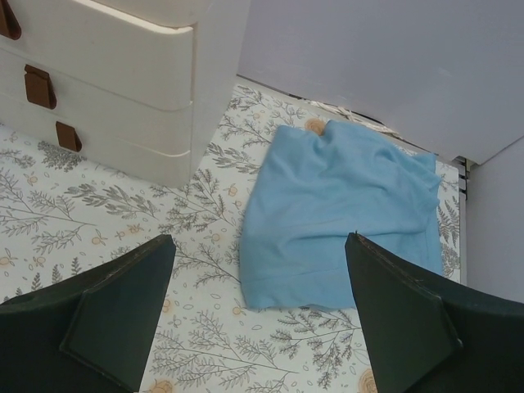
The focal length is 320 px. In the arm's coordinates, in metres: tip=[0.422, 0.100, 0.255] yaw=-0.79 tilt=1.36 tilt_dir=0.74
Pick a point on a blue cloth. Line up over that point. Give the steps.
Blue cloth: at (337, 183)
Spot straight below the gripper: (214, 314)
Gap right in the picture: about 0.145 m
Gap up in the picture: about 0.163 m
Picture right, in the arm's axes = (cos(yaw), sin(yaw)) = (cos(-0.79), sin(-0.79)) = (0.704, -0.710)
Picture up, in the arm's axes = (-sin(yaw), cos(yaw)) = (0.710, 0.704)
Move = gap right * picture right + gap up * picture up = 0.145 * (0.704, -0.710) + 0.163 * (0.710, 0.704) = (0.218, 0.012) m
New position = tip + move = (0.422, 0.100) + (0.218, 0.012) = (0.640, 0.112) m
Length of the move = sqrt(0.218^2 + 0.012^2) = 0.218 m
Lined up to begin with (within 0.02 m)? 0.218 >= 0.02, so no
